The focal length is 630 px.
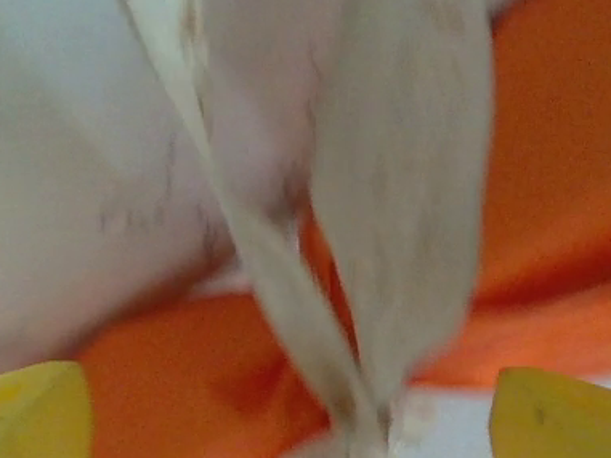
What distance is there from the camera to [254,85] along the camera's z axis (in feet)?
0.331

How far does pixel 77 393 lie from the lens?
0.306 ft

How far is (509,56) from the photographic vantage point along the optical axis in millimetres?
122

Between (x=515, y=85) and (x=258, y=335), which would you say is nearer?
(x=515, y=85)

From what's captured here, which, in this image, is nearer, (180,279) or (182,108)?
(182,108)

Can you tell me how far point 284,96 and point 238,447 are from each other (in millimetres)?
75

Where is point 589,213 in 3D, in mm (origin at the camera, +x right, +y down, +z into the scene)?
(50, -3, 112)

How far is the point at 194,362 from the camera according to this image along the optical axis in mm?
144

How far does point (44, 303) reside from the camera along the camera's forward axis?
13.1cm

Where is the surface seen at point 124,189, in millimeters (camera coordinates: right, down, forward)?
(-31, -7, 108)

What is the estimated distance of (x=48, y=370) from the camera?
0.280ft

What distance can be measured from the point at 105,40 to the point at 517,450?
77 mm

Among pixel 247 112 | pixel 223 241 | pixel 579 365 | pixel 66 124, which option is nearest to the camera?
pixel 66 124

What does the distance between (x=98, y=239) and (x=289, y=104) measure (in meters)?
0.045

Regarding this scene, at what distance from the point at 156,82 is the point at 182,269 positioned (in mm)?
81

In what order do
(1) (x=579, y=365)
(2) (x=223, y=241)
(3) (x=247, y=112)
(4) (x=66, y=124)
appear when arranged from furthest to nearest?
1. (2) (x=223, y=241)
2. (1) (x=579, y=365)
3. (3) (x=247, y=112)
4. (4) (x=66, y=124)

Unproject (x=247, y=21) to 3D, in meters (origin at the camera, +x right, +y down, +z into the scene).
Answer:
(-0.008, -0.029, 0.085)

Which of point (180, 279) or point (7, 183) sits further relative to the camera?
point (180, 279)

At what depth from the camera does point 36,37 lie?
0.221 feet

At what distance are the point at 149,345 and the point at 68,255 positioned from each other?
39mm

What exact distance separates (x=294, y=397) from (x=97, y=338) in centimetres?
6.5

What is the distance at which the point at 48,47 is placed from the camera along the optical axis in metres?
0.070

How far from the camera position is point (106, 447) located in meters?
0.138
